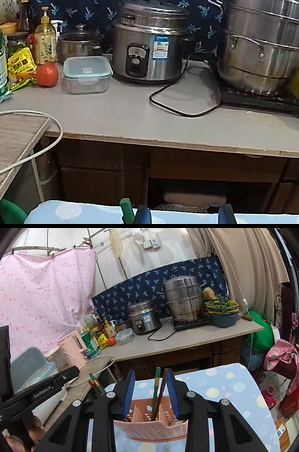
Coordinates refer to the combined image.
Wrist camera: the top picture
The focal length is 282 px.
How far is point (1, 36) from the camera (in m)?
0.60
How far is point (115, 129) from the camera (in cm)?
65.2
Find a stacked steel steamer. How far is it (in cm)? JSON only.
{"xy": [263, 44], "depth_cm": 73.7}
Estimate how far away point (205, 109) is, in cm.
80.0
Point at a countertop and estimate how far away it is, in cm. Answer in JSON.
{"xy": [183, 126], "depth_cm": 70.3}
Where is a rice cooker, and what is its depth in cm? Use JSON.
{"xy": [149, 53], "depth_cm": 82.1}
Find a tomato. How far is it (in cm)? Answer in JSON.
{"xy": [47, 74], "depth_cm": 78.2}
